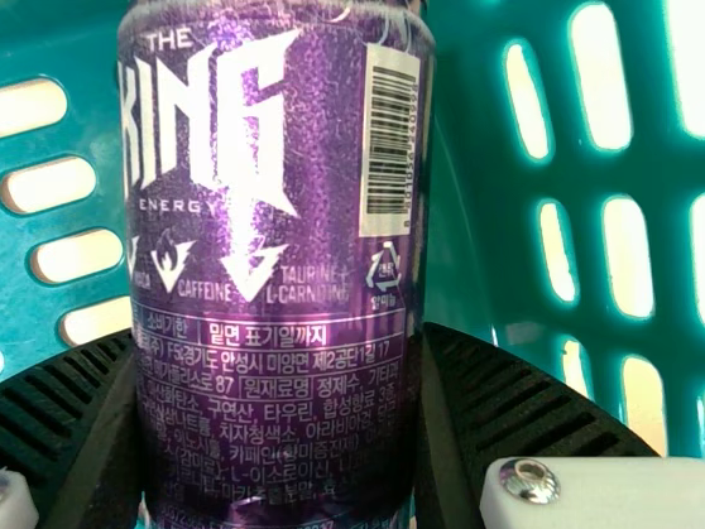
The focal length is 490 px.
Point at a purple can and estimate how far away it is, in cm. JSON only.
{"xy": [274, 114], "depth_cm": 7.3}
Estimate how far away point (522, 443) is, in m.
0.079
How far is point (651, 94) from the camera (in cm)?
8.2
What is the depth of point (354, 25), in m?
0.073
